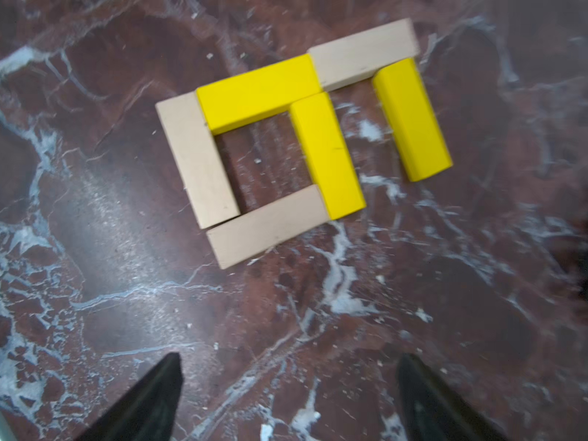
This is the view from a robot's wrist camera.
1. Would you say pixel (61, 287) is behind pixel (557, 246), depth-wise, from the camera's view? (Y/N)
N
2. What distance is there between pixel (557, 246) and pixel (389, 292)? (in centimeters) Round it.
~18 centimeters
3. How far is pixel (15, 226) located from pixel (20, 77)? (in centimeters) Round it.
~10 centimeters
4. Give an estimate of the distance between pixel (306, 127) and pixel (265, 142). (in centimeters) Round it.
~4 centimeters
